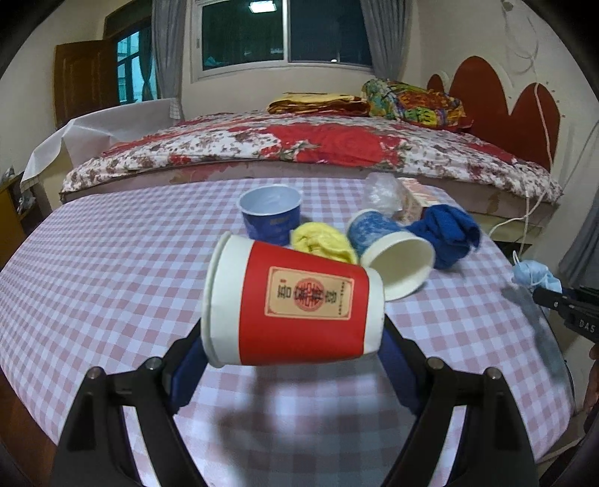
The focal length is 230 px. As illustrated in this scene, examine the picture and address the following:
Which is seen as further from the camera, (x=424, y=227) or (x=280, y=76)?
(x=280, y=76)

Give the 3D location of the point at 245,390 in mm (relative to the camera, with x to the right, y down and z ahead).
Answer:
(-35, 99, 145)

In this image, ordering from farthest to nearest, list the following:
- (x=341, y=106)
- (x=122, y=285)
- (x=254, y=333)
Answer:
(x=341, y=106)
(x=122, y=285)
(x=254, y=333)

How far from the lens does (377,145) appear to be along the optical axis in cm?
45.3

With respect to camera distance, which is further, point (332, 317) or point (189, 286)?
point (189, 286)

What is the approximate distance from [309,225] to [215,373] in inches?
6.15

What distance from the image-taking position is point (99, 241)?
304mm

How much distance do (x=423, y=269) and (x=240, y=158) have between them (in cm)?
42.8

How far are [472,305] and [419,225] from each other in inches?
4.39

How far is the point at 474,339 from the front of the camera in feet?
0.51

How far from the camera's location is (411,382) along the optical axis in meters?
0.07

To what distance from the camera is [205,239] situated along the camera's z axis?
296 mm

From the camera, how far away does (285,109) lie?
3.135ft

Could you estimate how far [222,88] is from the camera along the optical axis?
5.115 feet

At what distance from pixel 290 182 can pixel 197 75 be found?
6.669ft

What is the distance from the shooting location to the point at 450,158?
1.407ft

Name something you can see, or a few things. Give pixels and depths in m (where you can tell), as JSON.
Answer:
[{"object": "upright blue cup", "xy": [271, 217], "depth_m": 0.247}, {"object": "yellow cloth", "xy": [323, 244], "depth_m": 0.196}, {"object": "checked table", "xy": [93, 270]}, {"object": "red paper cup", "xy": [295, 311], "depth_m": 0.094}]

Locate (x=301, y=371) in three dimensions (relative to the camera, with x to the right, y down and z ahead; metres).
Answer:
(0.007, 0.087, 0.157)
